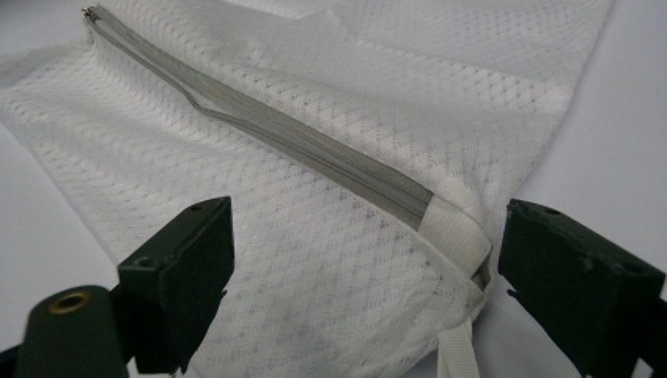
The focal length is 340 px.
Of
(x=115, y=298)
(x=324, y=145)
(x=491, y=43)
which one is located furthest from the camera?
(x=491, y=43)

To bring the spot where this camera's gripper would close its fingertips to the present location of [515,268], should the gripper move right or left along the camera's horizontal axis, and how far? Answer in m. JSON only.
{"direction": "right", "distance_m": 0.034}

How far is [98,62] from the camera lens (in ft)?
0.706

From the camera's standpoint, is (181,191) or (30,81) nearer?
(181,191)

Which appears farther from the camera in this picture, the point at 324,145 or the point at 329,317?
the point at 324,145

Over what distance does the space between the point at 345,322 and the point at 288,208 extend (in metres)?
0.050

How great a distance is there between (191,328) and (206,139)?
11.7 cm

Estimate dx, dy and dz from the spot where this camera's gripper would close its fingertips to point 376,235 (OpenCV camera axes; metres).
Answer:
(0.007, 0.011, 0.015)

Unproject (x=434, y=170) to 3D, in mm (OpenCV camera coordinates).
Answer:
(34, -6, 115)

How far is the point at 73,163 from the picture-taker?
0.165 metres

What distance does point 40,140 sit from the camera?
169 mm

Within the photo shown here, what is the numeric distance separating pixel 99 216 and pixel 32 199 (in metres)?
0.041

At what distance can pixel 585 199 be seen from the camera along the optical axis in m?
0.132

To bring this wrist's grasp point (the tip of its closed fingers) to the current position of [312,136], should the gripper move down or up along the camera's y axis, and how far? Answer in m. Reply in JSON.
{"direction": "up", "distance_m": 0.028}

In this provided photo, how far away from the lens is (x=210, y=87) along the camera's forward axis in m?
0.159

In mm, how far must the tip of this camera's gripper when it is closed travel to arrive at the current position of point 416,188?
22

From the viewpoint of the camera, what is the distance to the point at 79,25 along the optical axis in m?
0.259

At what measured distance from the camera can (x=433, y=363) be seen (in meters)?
0.086

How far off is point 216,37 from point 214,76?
0.084ft

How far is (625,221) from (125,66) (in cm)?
25.5

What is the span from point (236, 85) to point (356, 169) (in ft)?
0.216

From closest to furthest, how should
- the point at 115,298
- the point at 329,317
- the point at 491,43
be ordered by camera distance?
the point at 115,298
the point at 329,317
the point at 491,43

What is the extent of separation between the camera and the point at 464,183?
0.112 meters

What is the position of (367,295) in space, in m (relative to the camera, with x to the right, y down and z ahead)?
(0.012, 0.036, 0.115)

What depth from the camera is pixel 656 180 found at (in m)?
0.134

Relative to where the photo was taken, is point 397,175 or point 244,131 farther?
point 244,131

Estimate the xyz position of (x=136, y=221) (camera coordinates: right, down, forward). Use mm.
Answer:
(-82, 14, 142)
